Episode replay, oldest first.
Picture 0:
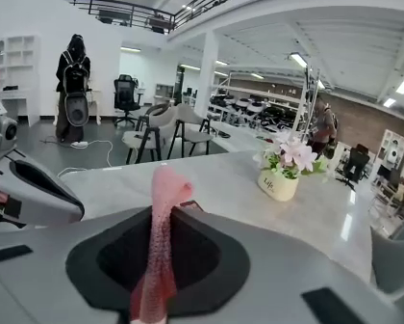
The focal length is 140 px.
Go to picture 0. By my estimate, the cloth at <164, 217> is 0.09 m from the camera.
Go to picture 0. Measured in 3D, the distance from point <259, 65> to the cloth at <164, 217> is 2.82 m.
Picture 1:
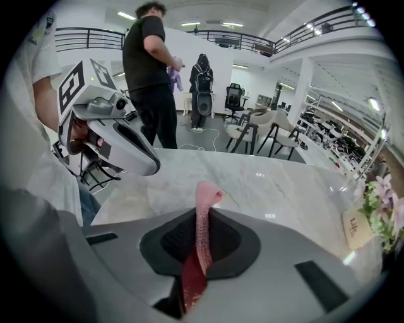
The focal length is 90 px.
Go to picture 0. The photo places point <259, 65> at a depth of 2.14 m.
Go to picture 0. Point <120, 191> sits 0.33 m from the camera.
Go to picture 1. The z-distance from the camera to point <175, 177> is 0.20 m.
